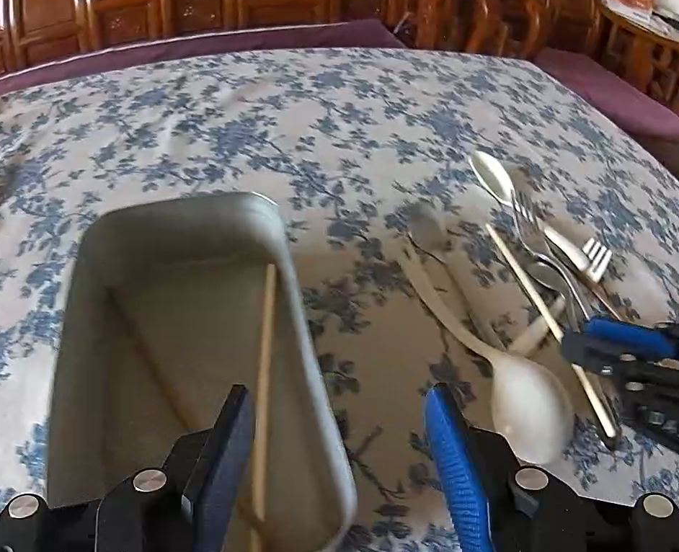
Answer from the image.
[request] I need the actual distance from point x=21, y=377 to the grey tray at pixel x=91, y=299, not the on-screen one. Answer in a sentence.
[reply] I get 7.3 centimeters.
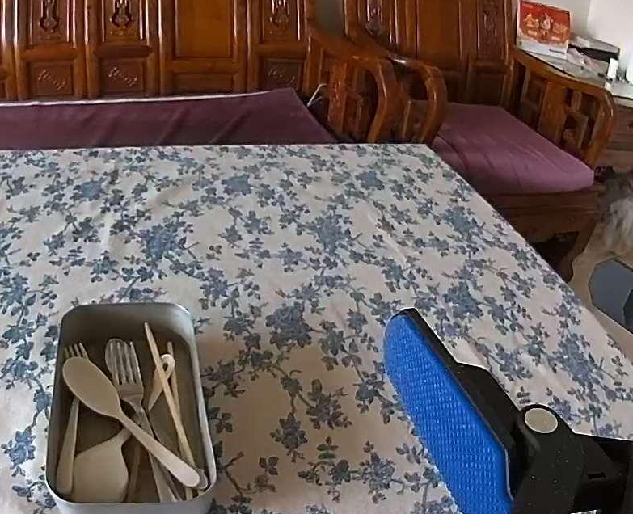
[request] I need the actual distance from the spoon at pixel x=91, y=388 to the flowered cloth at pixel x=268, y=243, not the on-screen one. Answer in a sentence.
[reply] I get 32.5 centimeters.
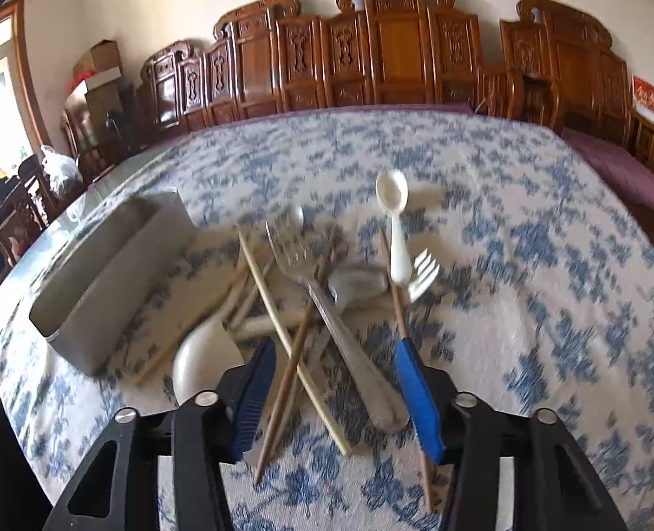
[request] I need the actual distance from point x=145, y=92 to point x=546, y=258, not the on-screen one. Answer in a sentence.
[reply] I get 224.5 centimeters.
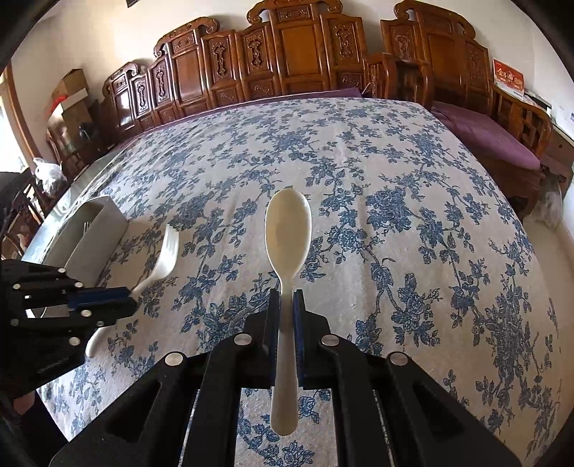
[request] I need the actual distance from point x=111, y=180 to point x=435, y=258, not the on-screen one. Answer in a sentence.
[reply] I get 66.6 centimeters.
